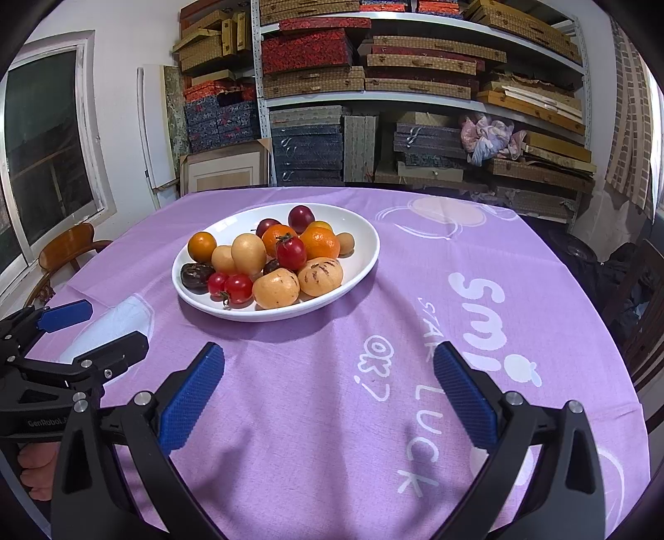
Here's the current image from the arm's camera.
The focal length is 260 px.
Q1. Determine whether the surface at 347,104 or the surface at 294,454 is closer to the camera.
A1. The surface at 294,454.

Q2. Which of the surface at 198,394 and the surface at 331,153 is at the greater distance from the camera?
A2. The surface at 331,153.

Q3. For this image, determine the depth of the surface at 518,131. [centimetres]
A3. ~90.6 centimetres.

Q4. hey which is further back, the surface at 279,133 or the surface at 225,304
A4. The surface at 279,133.

